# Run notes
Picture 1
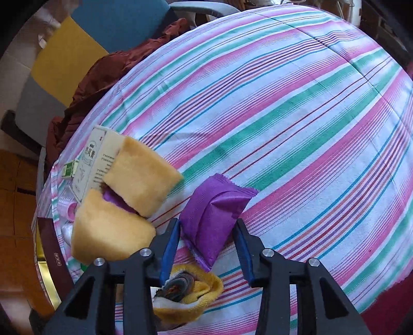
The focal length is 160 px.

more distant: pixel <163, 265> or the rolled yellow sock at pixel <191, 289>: rolled yellow sock at pixel <191, 289>
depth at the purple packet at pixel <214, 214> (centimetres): 10
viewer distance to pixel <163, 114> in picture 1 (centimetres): 18
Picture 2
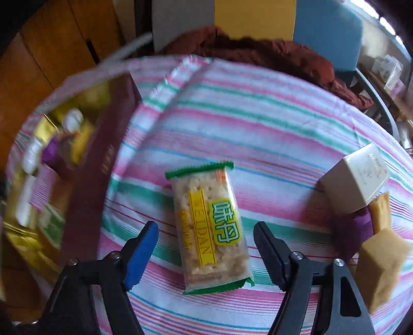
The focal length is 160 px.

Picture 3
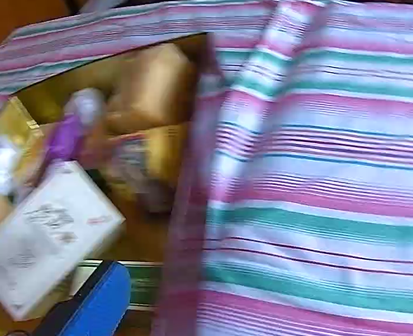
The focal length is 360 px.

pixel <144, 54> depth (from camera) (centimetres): 30
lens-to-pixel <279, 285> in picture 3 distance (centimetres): 20
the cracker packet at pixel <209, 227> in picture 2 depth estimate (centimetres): 12
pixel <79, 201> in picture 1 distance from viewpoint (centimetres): 14
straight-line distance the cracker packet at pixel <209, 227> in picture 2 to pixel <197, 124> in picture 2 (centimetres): 12
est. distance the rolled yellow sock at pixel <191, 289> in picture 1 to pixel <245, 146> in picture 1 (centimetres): 13
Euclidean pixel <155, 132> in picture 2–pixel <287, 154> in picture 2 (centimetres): 16
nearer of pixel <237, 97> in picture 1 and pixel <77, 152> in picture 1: pixel <237, 97> in picture 1
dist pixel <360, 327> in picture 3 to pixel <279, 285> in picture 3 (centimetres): 5
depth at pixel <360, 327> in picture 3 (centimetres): 17
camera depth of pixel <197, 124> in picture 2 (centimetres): 18
